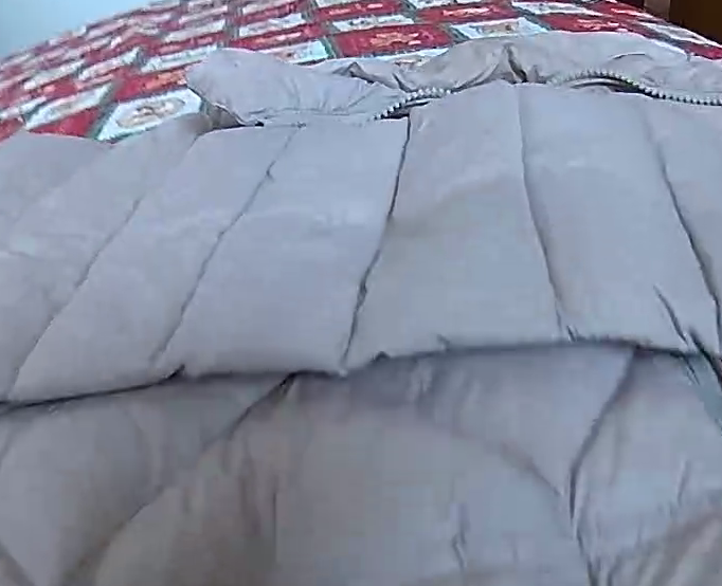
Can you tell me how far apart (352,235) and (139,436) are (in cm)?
8.0

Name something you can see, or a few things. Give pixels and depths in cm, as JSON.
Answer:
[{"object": "large pale grey quilted coat", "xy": [416, 467], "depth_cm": 12.6}]

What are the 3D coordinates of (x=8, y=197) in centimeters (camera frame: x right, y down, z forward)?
(-15.0, -4.9, 25.1)

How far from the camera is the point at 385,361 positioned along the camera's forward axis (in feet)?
0.505

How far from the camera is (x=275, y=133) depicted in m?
0.254

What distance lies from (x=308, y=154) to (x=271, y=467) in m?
0.133

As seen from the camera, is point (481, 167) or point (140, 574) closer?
point (140, 574)

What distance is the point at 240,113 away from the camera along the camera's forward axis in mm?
276

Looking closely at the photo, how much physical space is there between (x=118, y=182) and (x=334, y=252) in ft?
0.371

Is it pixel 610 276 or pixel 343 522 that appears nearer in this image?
pixel 343 522

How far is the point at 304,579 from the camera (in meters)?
0.108

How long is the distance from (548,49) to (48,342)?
0.929ft

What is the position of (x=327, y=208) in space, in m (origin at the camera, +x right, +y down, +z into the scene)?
(-0.010, -0.026, 0.197)

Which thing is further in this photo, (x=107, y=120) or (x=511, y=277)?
(x=107, y=120)

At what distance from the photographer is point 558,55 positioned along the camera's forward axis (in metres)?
0.324

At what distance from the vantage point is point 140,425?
0.477 ft

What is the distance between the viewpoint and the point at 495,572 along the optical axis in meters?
0.104

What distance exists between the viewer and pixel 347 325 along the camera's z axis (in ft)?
0.507
